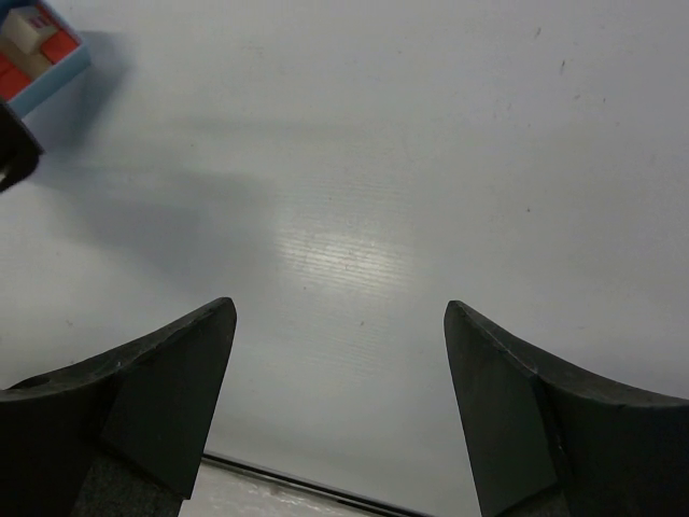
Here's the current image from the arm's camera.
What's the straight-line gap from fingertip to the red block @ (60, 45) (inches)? approximately 17.7 inches
